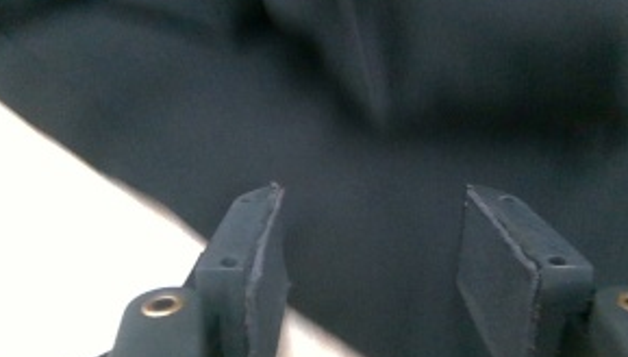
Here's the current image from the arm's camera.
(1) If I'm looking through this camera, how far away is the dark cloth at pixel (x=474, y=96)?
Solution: 14.6 centimetres
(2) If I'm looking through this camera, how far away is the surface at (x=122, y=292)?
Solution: 11.3 centimetres
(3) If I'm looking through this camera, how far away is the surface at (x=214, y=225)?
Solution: 11.5 centimetres
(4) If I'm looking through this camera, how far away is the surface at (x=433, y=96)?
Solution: 14.5 centimetres
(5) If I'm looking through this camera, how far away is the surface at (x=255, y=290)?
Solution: 7.2 centimetres
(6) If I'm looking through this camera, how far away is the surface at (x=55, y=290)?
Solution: 11.7 centimetres
